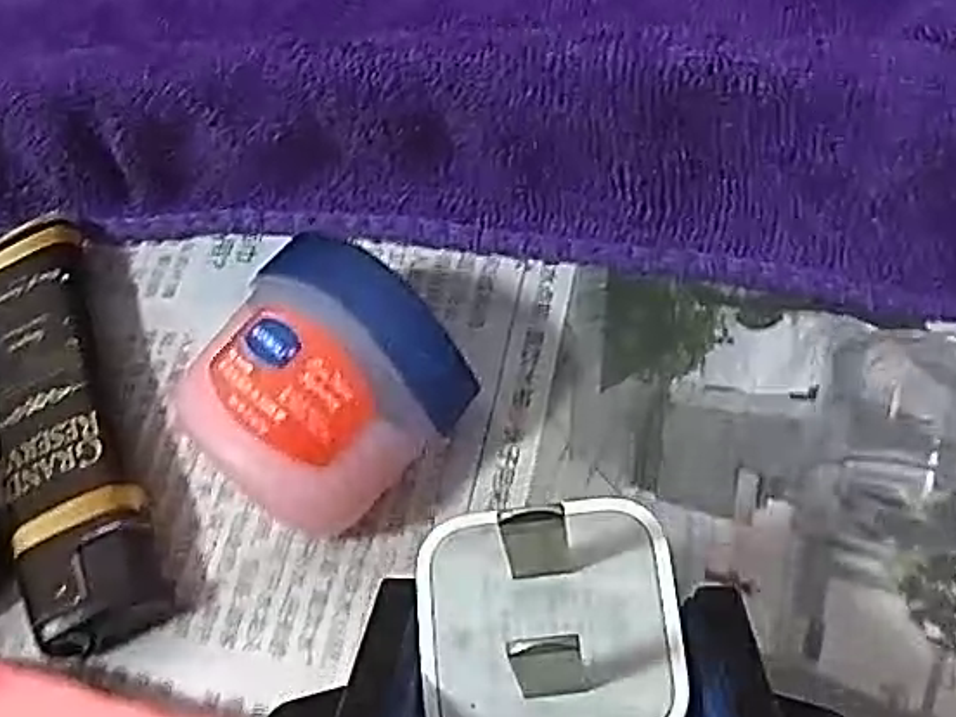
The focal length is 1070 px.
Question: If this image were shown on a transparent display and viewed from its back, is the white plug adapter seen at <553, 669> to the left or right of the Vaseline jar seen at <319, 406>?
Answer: Left

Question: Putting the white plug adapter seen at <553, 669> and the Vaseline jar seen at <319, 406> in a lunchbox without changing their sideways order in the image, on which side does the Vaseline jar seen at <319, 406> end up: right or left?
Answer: Left

